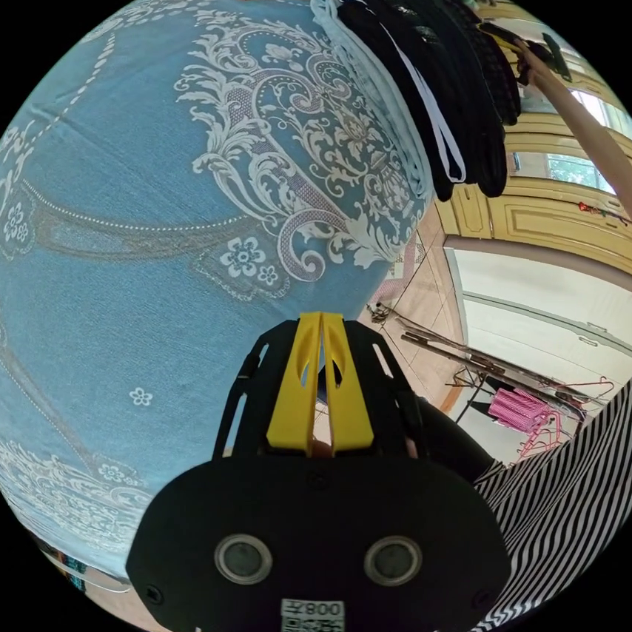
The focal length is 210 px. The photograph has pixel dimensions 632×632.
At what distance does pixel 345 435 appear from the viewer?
6.3 centimetres

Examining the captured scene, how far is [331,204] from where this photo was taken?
0.822 feet

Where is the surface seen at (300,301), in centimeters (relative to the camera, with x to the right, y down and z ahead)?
(-1.9, -1.8, 26.1)

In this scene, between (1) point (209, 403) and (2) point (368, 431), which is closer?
(2) point (368, 431)

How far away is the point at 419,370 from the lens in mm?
2080

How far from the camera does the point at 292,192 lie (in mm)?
222

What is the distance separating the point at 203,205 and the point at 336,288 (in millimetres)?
196

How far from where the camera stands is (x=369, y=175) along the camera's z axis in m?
0.273

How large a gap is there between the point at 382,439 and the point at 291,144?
29.8 centimetres

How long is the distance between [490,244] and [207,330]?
82.05 inches

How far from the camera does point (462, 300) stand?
216.0 cm

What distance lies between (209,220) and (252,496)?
22.8cm

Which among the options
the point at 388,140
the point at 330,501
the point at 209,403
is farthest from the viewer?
the point at 388,140

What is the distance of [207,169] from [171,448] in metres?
0.350

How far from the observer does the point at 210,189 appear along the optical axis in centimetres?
18.0

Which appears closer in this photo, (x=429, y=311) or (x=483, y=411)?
(x=429, y=311)

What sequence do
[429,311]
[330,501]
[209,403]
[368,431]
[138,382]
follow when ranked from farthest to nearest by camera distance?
[429,311] > [209,403] > [138,382] > [368,431] > [330,501]

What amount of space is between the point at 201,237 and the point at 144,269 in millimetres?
68

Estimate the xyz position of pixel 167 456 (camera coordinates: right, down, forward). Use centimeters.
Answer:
(-21.3, 19.8, 20.8)

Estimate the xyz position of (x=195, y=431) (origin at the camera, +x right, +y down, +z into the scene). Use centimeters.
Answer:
(-16.3, 15.2, 22.5)

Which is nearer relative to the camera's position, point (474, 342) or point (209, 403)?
point (209, 403)

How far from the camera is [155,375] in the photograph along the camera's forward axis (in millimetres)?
188

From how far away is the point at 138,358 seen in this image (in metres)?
0.175
